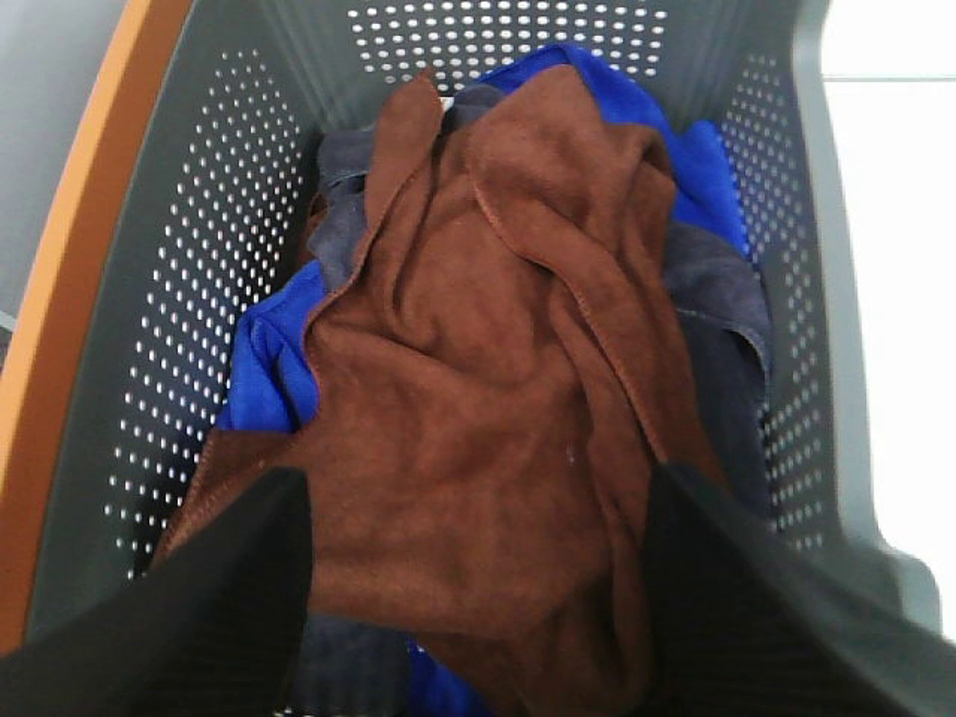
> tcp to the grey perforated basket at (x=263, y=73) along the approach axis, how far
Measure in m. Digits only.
0.297
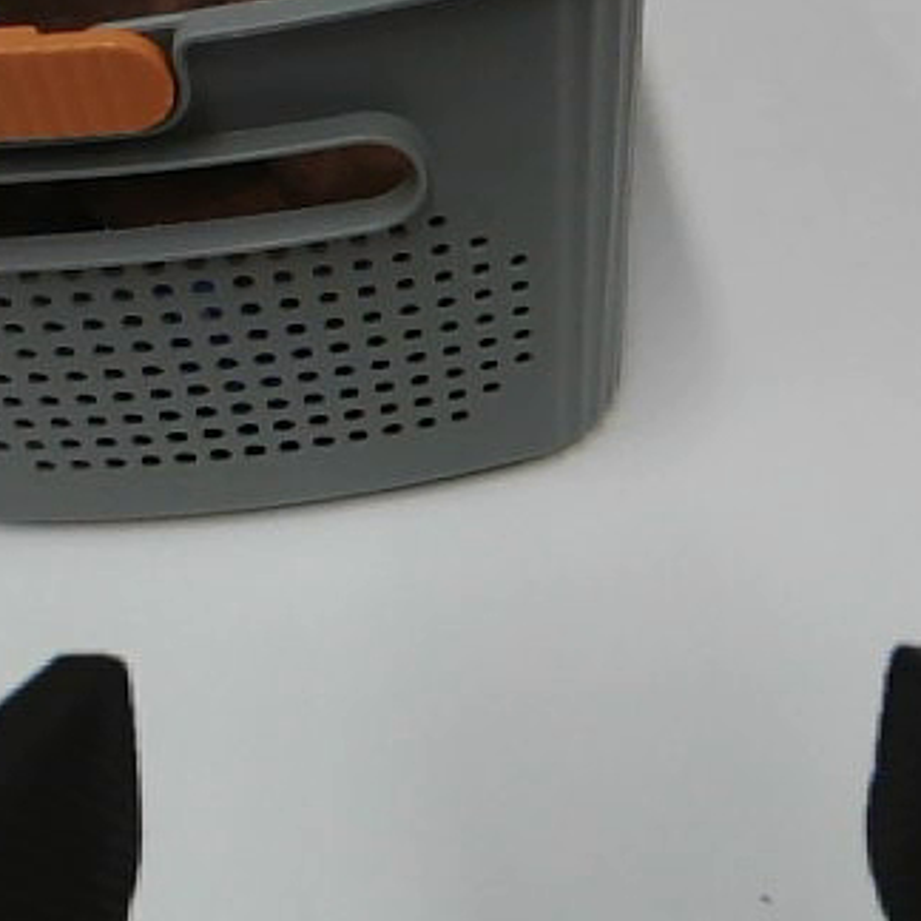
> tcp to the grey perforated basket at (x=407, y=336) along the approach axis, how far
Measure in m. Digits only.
0.268
